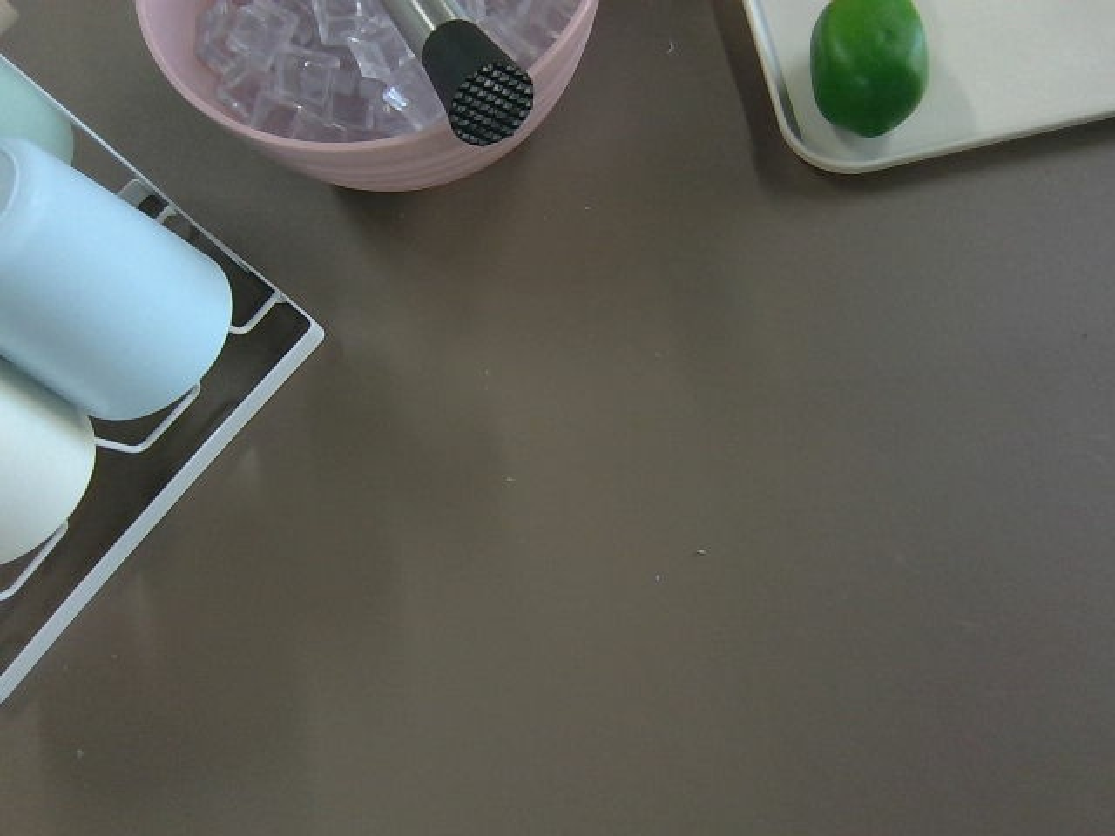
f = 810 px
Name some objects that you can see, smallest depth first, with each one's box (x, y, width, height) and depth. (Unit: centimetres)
- light blue cup: [0, 138, 232, 282], 25.9 cm
- black and silver muddler: [382, 0, 151, 146], 27.5 cm
- white cup: [0, 361, 96, 203], 28.1 cm
- light green cup: [0, 57, 75, 107], 30.4 cm
- pink bowl: [136, 0, 462, 192], 31.9 cm
- clear ice cube: [382, 59, 62, 72], 34.5 cm
- clear ice cube: [477, 14, 72, 54], 34.6 cm
- clear ice cube: [247, 89, 56, 47], 35.0 cm
- clear ice cube: [289, 108, 59, 35], 35.1 cm
- clear ice cube: [347, 21, 68, 57], 35.2 cm
- clear ice cube: [216, 56, 54, 68], 35.3 cm
- clear ice cube: [326, 78, 59, 54], 35.4 cm
- clear ice cube: [274, 45, 66, 65], 35.5 cm
- white dish rack: [0, 91, 324, 613], 38.0 cm
- white tray: [742, 0, 373, 174], 38.7 cm

